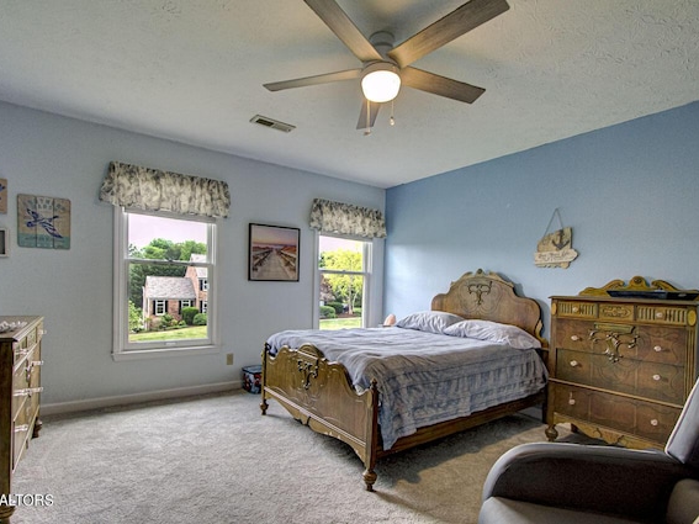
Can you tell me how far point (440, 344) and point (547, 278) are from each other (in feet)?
4.32

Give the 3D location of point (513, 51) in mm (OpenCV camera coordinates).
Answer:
(932, -1202, 2173)

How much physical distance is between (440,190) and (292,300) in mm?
2257

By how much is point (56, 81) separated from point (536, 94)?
337 cm

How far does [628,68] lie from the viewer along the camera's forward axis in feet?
7.69

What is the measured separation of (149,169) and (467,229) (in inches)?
134

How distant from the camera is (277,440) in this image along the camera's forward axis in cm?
278

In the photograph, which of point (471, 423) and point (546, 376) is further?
point (546, 376)

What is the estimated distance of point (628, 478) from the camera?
51.6 inches

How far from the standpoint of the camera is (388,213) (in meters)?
5.37

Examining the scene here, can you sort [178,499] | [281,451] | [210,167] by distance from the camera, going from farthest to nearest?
[210,167] → [281,451] → [178,499]

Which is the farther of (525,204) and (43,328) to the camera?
(525,204)

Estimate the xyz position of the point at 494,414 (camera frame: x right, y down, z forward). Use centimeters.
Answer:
(115, 121, 302)

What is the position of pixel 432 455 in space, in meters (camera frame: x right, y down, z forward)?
(0.58, 1.36, 2.66)

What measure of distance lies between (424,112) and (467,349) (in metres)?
1.88

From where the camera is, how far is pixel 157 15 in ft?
6.21

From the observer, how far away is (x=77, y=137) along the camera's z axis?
3206mm

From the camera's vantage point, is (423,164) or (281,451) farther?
(423,164)

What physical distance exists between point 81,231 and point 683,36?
4.38 meters

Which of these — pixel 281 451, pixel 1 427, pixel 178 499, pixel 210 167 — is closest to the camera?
pixel 1 427

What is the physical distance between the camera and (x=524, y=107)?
2.89m

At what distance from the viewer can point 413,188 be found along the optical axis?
502 cm

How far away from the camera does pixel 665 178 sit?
2.93 m
